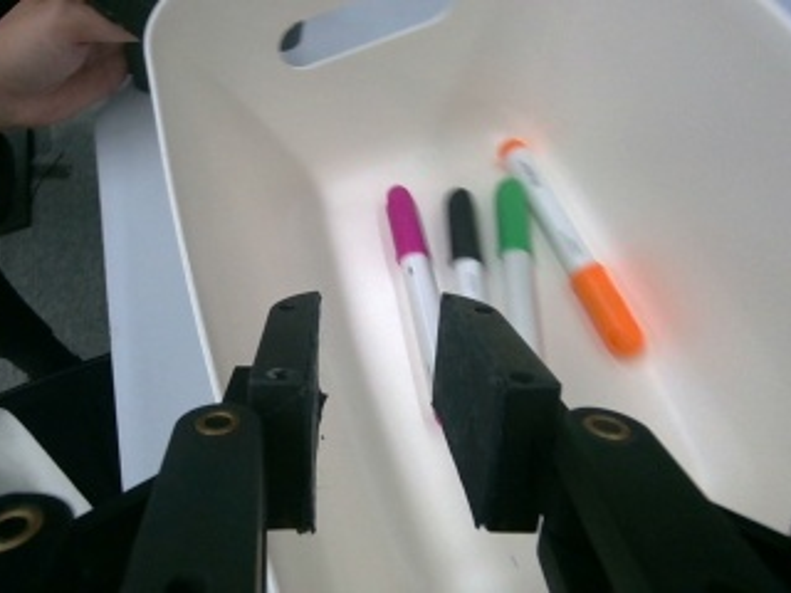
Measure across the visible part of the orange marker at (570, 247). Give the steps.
Actual size ≈ 13.0 cm
Edge pixels: (508, 141), (633, 354)
Size in the image = √((633 - 508)² + (354 - 141)²) = 247 px
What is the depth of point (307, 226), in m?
0.298
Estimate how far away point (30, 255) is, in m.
1.199
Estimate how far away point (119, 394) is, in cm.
29.6
